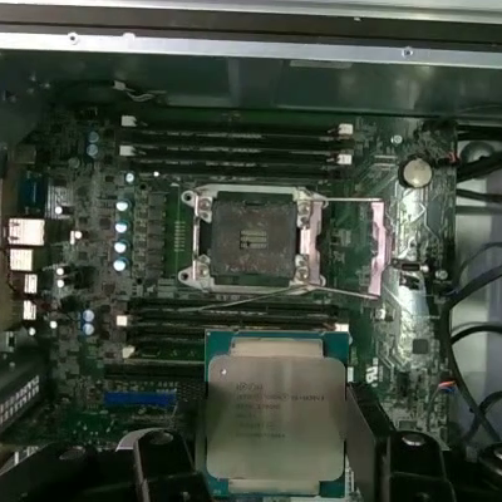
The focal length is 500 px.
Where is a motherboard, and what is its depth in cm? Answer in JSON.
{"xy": [202, 220], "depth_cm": 34.9}
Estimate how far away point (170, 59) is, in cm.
21.3
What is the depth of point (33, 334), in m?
0.345
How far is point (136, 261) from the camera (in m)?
0.350
